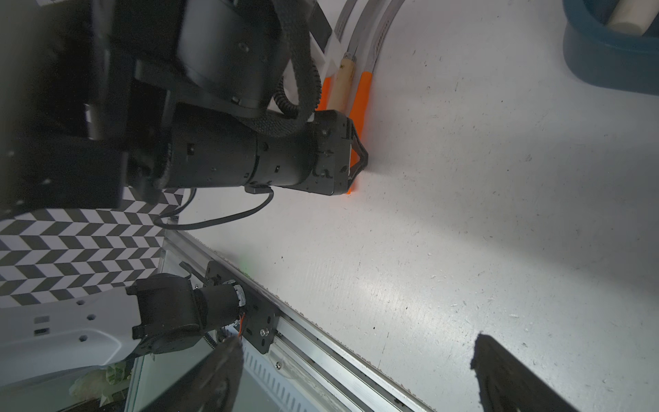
The camera sees the surface at [593, 216] at a depth of 187 millimetres.
In this image, the depth of the surface at [382, 292] is roughly 274 millimetres.
Along the camera's viewing axis, the surface at [251, 68] is 107 millimetres out.
Relative to the camera, the surface at [319, 152] sits at a depth of 193 millimetres.
The photo places the surface at [358, 19] at a depth of 302 millimetres.
From where the picture was taken, the surface at [610, 252] is about 181 millimetres away.
